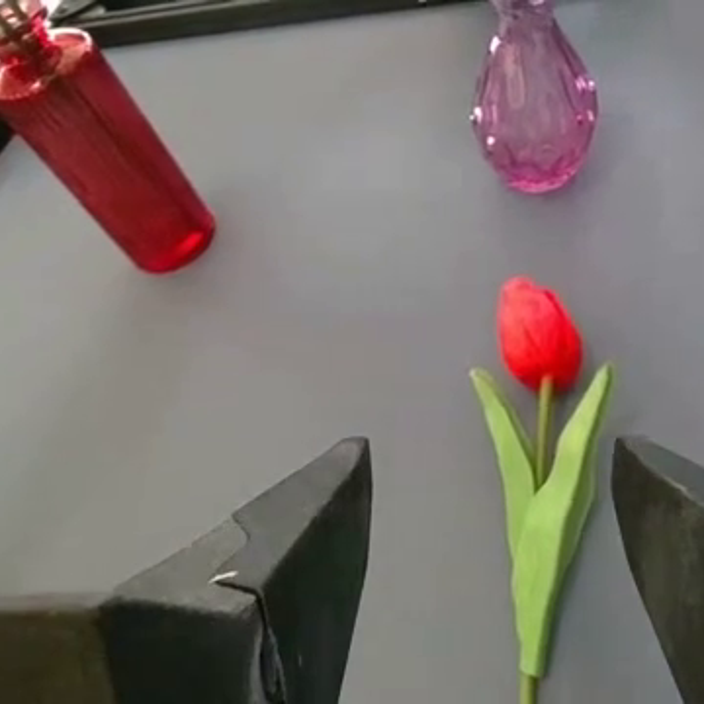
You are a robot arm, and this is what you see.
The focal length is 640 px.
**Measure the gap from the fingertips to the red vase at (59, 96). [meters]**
0.267

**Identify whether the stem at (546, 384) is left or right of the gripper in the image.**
right

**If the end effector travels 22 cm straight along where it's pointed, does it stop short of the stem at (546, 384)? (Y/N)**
N

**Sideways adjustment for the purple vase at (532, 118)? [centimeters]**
3.4 right

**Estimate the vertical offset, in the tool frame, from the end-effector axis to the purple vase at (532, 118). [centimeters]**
6.0 up

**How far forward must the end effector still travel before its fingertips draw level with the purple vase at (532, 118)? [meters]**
0.209

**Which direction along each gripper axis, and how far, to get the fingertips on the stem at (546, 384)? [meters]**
0.033 right, 0.038 down, 0.131 forward

